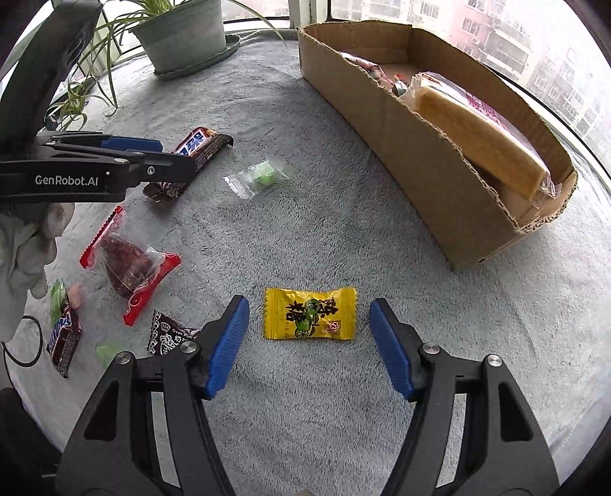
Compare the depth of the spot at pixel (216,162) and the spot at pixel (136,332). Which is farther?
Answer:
The spot at pixel (216,162).
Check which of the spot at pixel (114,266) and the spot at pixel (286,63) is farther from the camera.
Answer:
The spot at pixel (286,63).
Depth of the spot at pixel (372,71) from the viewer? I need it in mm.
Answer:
Around 174 mm.
